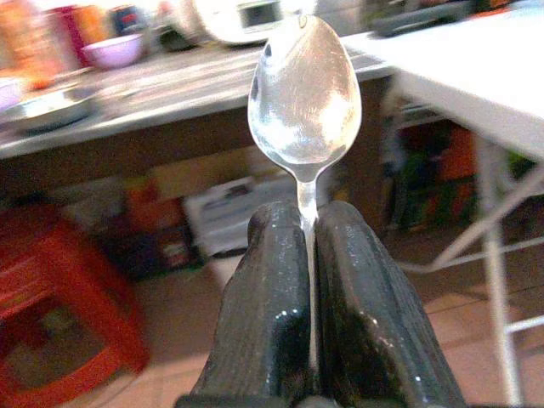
In the depth comparison of point (25,244) and point (19,65), the closer one is point (25,244).
Measured from the camera, point (318,347) is 7.3 centimeters away.
The extra depth of point (219,190) over point (422,318) is 101.7 centimeters.
Point (216,34) appears at a camera distance of 83.4 centimeters.
The Euclidean distance from point (422,318) to point (268,106) measures 8.1 centimeters.
In camera coordinates, point (268,106) has a depth of 11.7 centimeters.
